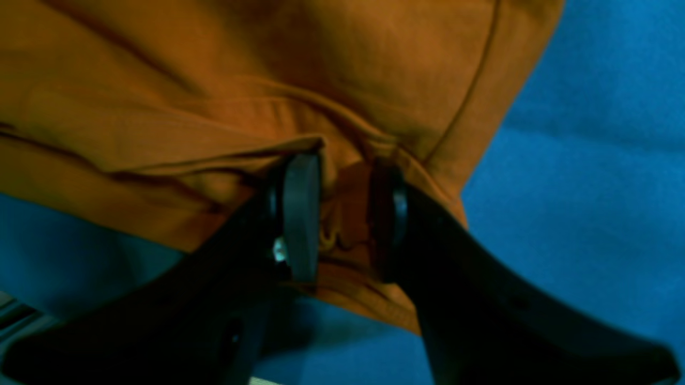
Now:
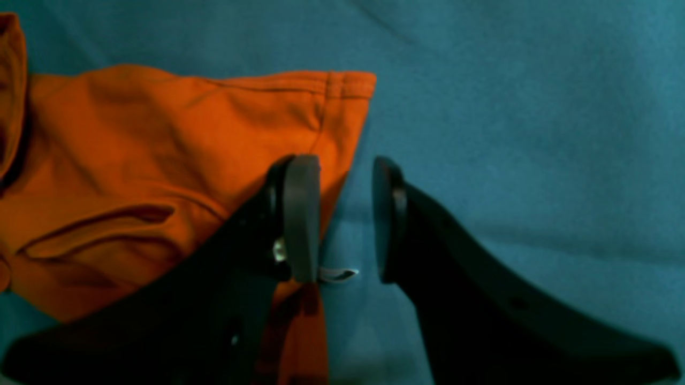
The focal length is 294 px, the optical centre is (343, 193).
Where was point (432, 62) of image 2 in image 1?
out of view
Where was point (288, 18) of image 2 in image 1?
out of view
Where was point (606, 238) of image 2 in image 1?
[566, 114]
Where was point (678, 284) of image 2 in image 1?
[632, 165]
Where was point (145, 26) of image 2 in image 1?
out of view
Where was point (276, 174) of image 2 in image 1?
on the gripper
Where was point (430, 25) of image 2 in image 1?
out of view
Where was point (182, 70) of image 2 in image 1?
out of view
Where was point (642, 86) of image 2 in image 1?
out of view
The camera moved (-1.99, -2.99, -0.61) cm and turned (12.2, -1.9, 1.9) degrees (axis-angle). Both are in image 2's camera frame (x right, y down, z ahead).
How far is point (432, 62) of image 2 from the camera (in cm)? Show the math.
Match in image 1: out of view, so can't triangulate
Depth ≈ 13.9 cm
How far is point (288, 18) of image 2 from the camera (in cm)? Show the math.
Match in image 1: out of view, so can't triangulate
Depth ≈ 14.9 cm
